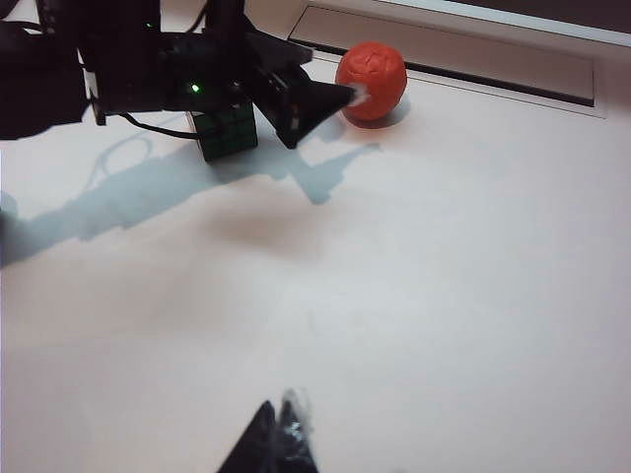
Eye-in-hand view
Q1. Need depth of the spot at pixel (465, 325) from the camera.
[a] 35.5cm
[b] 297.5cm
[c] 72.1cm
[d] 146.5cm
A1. [a] 35.5cm

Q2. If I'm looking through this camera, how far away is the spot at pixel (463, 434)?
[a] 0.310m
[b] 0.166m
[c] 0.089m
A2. [a] 0.310m

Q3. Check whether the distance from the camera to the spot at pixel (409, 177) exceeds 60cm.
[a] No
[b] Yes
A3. [a] No

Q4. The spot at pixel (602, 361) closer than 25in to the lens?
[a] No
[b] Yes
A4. [b] Yes

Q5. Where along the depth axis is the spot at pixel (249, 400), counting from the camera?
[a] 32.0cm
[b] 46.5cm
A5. [a] 32.0cm

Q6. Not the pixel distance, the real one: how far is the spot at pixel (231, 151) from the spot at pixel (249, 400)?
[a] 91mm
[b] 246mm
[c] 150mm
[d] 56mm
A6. [b] 246mm

